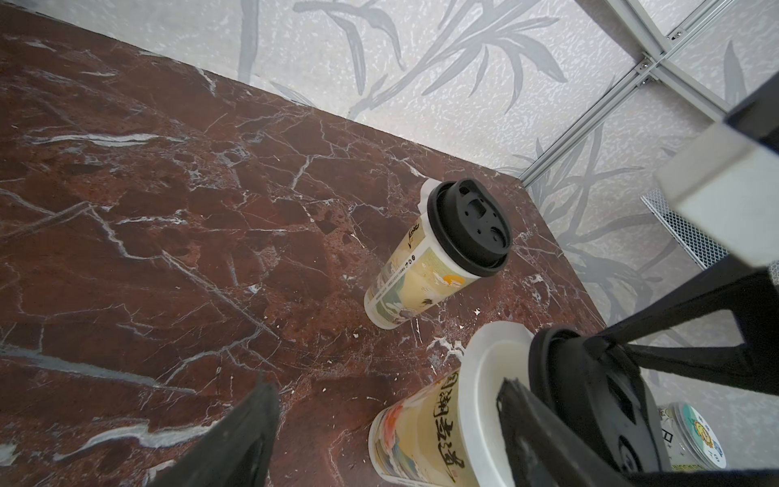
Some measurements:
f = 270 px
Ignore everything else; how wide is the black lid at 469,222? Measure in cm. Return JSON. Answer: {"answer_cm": 9}
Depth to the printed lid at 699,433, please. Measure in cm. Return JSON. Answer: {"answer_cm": 40}
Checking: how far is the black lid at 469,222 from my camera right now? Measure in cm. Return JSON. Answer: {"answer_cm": 22}
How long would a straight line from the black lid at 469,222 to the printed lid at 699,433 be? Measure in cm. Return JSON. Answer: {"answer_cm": 52}
